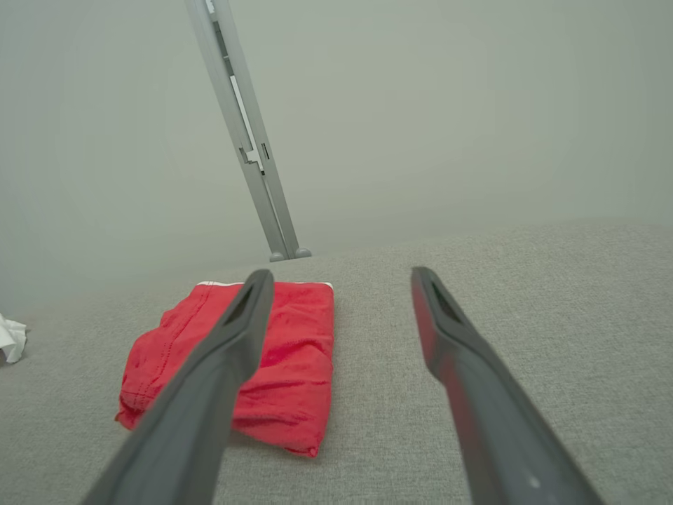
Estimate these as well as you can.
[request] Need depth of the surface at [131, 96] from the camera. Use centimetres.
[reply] About 72.1 cm
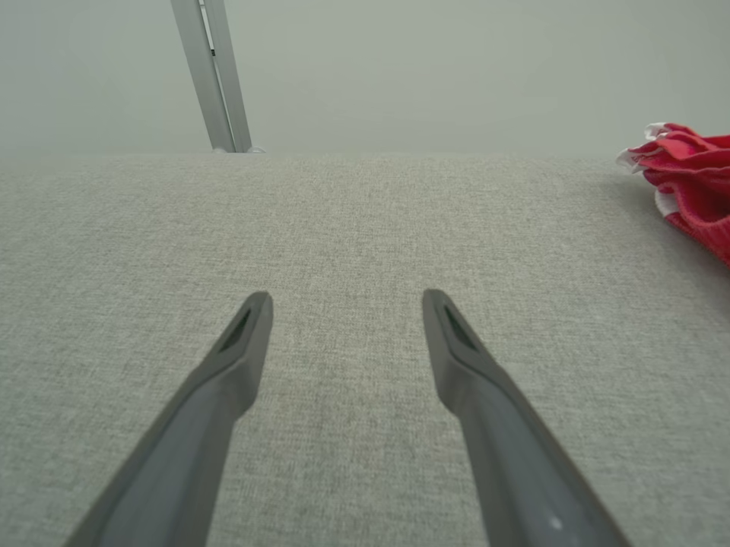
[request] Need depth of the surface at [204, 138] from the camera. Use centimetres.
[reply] About 63.9 cm
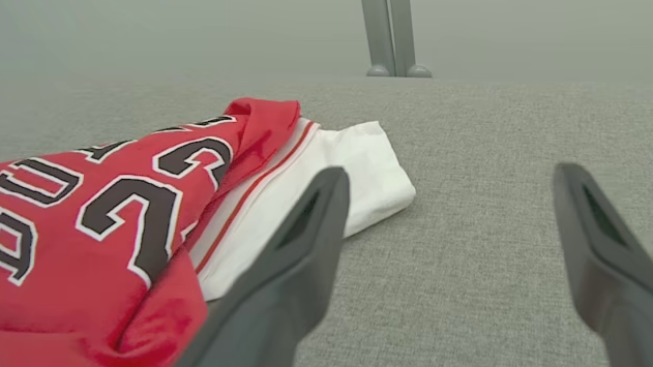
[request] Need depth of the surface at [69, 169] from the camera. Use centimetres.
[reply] About 30.3 cm
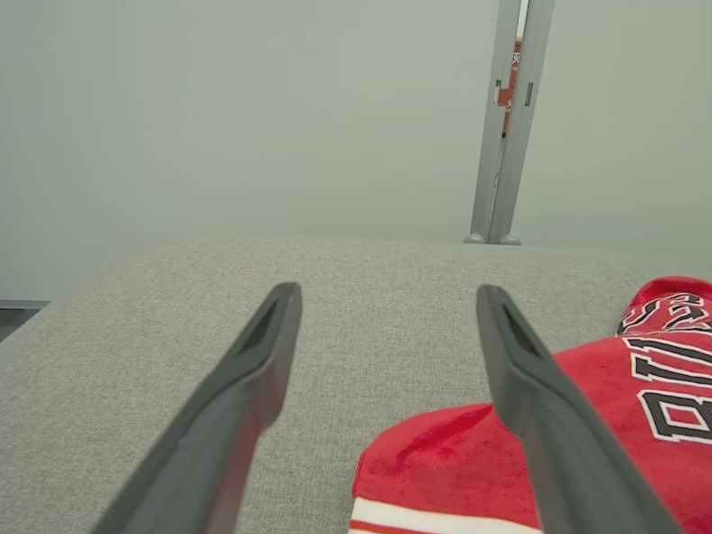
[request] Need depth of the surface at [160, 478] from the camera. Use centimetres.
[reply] About 6.1 cm
